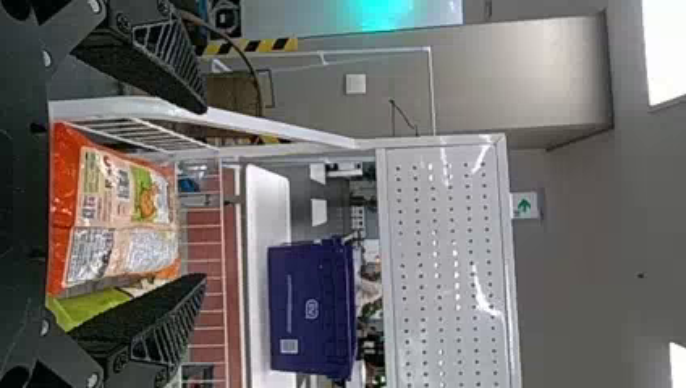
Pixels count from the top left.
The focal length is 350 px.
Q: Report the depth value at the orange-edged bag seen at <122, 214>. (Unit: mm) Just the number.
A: 364
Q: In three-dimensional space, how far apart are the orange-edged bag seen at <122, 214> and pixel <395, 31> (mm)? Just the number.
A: 2212
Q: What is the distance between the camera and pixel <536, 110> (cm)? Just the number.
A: 209.3
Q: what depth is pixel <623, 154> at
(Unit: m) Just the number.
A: 1.991
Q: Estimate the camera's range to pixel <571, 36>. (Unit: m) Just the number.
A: 2.085
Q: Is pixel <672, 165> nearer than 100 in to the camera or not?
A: Yes.
